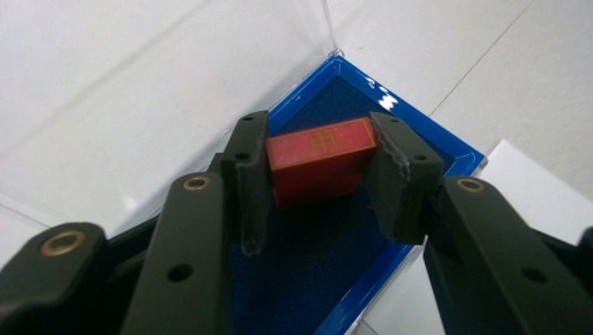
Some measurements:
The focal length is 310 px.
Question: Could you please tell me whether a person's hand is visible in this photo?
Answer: No, there is no person's hand visible in the photo.

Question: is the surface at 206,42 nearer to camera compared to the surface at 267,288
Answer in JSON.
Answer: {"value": false}

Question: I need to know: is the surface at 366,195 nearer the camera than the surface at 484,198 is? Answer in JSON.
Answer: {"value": false}

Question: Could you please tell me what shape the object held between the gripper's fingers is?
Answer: A rectangular block

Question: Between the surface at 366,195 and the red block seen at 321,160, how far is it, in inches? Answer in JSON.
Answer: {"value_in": 1.9}

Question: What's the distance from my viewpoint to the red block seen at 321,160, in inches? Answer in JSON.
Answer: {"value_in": 3.2}

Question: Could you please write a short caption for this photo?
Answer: A dark gripper holds a small red block above a blue tray.

